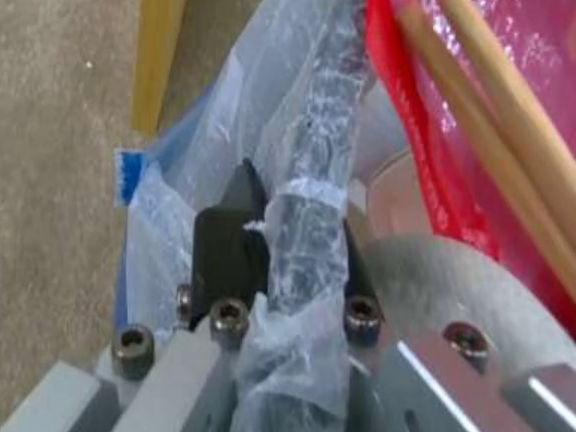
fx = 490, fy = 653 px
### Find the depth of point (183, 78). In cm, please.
50.3 centimeters.

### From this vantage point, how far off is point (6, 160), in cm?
41.2 centimeters.

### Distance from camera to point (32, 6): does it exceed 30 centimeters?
Yep.

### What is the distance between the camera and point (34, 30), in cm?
47.1 centimeters.

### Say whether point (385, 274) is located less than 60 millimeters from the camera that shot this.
Nope.

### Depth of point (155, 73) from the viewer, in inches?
16.1 inches.

